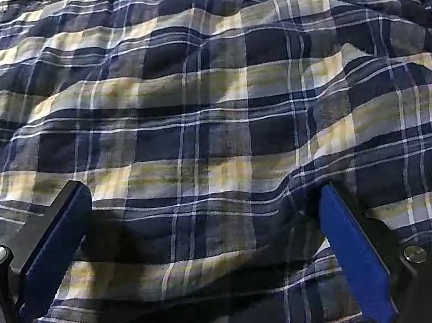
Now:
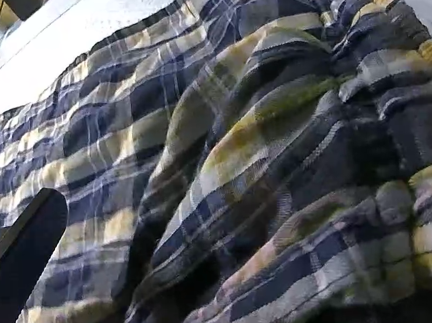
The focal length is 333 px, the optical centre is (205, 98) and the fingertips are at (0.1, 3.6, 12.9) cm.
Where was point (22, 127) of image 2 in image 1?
[48, 24]
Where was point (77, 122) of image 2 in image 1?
[170, 45]
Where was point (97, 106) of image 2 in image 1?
[195, 33]
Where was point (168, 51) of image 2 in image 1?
[287, 8]
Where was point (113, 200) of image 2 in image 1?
[223, 143]
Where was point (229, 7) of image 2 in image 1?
[361, 3]
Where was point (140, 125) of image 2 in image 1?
[258, 71]
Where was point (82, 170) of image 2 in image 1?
[167, 98]
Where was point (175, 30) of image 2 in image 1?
out of view
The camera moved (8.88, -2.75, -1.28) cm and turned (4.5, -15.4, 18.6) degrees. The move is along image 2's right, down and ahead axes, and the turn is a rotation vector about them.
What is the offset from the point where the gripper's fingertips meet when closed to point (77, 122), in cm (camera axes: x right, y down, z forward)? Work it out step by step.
Same point in image 1: (170, 45)
Lens distortion: small
With the camera's turn undone = (170, 45) rotated by (-4.5, 15.4, -18.6) degrees = (248, 71)
Parallax in x = 248 - 77 = 171 px
Pixels from centre = 248 - 205 = 43 px
Depth = (focal length × move right - pixels from centre × move ahead) / parallax = (333 × 8.88 - 43 × (-1.28)) / 171 = (2957.04 - (-55.04)) / 171 = 3012.08 / 171 = 17.6 cm
Right of the camera ≈ -7.2 cm
Down from the camera ≈ 1.4 cm
From the fingertips = (right, down, depth) - fingertips = (-7.2, 1.4, 17.6) - (0.1, 3.6, 12.9) = (-7.3, -2.2, 4.7) cm
Between the fingers? no
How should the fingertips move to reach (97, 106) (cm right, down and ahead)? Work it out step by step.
Same point in image 1: (195, 33)
Lens distortion: small
With the camera's turn undone = (195, 33) rotated by (-4.5, 15.4, -18.6) degrees = (268, 50)
Parallax in x = 268 - 97 = 171 px
Pixels from centre = 268 - 205 = 63 px
Depth = (focal length × move right - pixels from centre × move ahead) / parallax = (333 × 8.88 - 63 × (-1.28)) / 171 = (2957.04 - (-80.64)) / 171 = 3037.68 / 171 = 17.8 cm
Right of the camera ≈ -6.0 cm
Down from the camera ≈ 0.4 cm
From the fingertips = (right, down, depth) - fingertips = (-6.0, 0.4, 17.8) - (0.1, 3.6, 12.9) = (-6.1, -3.2, 4.9) cm
Between the fingers? no
